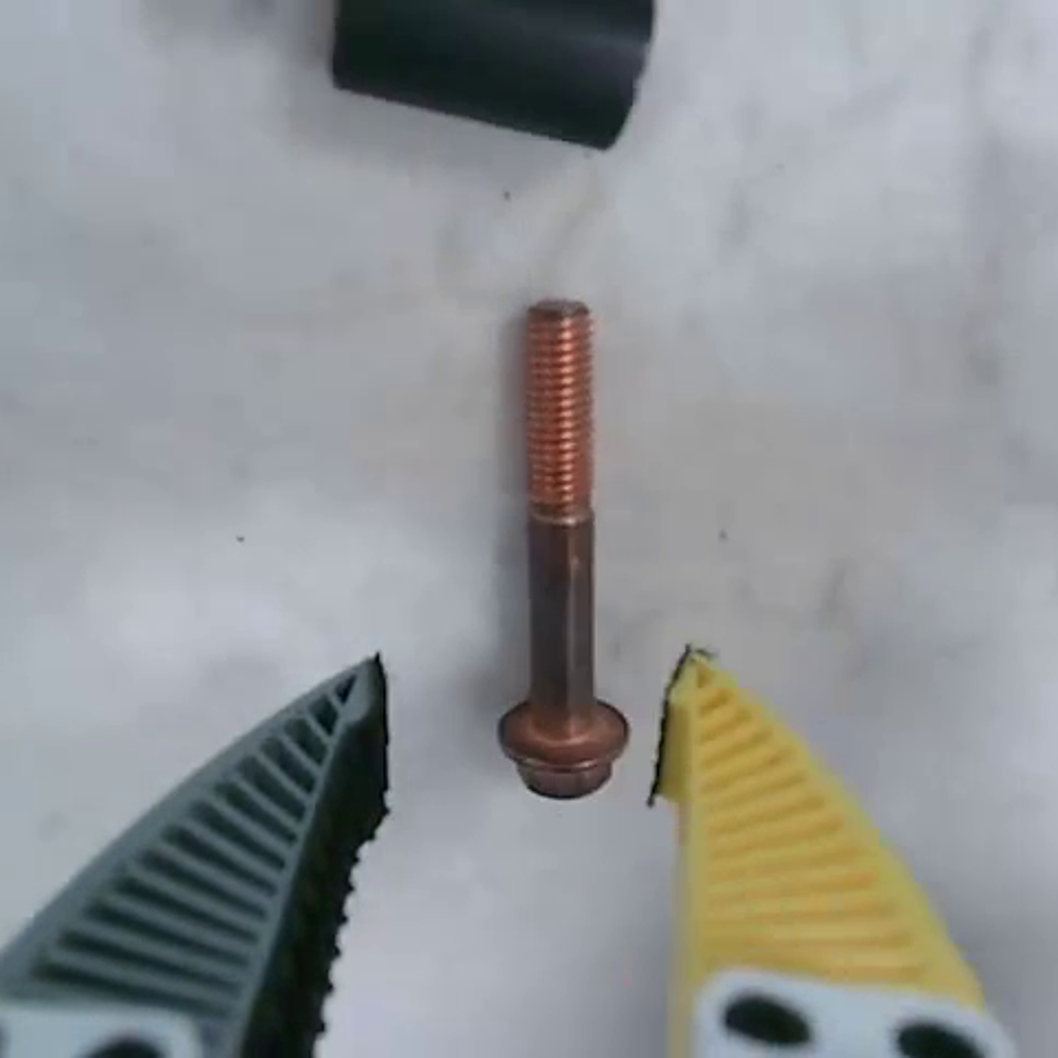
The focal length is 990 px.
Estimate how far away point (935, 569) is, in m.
0.162
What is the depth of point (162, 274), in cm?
14.2
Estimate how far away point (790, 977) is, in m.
0.079
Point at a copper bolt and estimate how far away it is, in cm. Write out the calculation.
Pixel: (560, 554)
Edges: (564, 303), (564, 796)
Span in pixels = 796 - 303 = 493 px
True span ≈ 7.8 cm
Depth = focal length * true span / span in pixels = 990 * 7.8 / 493 = 15.7 cm
